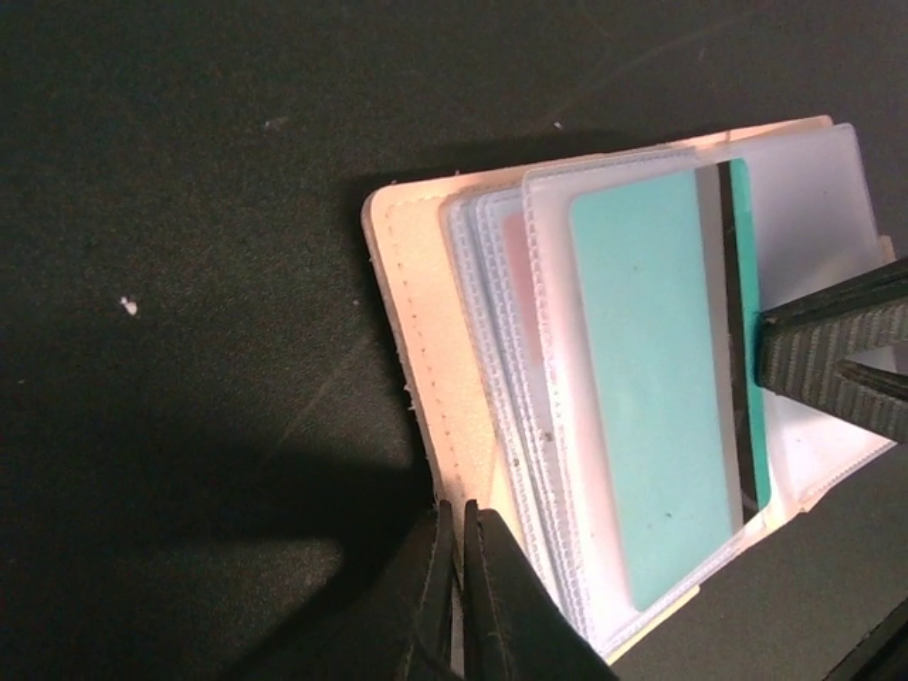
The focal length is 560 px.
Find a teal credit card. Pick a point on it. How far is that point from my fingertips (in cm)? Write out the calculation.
Where the fingertips would meet: pixel (458, 537), depth ≈ 9.6 cm
Teal credit card: pixel (663, 244), depth ≈ 11.3 cm
Forward = object depth - fingertip depth = 11.3 - 9.6 = 1.7 cm
Right of the fingertips ≈ 4.2 cm
Down from the fingertips ≈ -5.3 cm
Distance = √(forward² + right² + down²) = √(1.7² + 4.2² + (-5.3)²) = 7.0 cm
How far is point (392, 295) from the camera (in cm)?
9.2
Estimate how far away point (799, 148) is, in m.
0.149
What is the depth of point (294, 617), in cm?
8.7
